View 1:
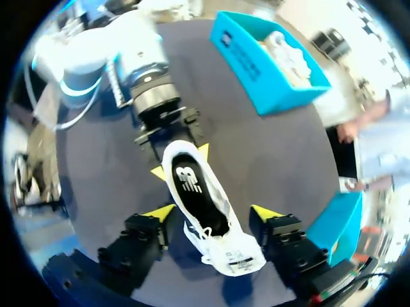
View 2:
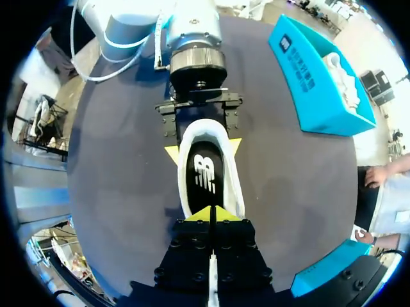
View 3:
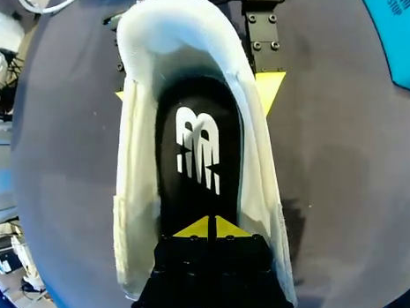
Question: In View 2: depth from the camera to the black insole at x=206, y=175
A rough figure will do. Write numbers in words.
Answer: twenty centimetres

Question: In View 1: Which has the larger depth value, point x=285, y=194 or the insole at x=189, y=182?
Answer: point x=285, y=194

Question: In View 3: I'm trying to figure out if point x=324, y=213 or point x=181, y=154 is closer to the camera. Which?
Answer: point x=181, y=154

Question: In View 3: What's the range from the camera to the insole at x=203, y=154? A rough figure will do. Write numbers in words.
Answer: twelve centimetres

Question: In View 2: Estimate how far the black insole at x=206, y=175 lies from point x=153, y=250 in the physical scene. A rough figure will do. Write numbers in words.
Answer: twenty centimetres

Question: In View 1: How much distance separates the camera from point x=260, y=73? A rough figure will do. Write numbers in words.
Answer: twenty-seven centimetres

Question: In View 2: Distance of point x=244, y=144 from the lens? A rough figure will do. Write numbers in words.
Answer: twenty-six centimetres

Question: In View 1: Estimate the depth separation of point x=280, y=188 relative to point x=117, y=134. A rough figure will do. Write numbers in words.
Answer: seven centimetres

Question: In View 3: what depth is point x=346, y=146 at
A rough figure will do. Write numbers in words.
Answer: fourteen centimetres

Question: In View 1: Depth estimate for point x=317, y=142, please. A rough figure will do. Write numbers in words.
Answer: forty centimetres

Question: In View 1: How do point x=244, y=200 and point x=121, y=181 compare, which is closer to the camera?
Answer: point x=121, y=181

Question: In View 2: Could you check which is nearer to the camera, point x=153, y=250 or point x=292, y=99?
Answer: point x=153, y=250

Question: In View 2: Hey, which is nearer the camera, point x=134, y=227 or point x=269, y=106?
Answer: point x=134, y=227

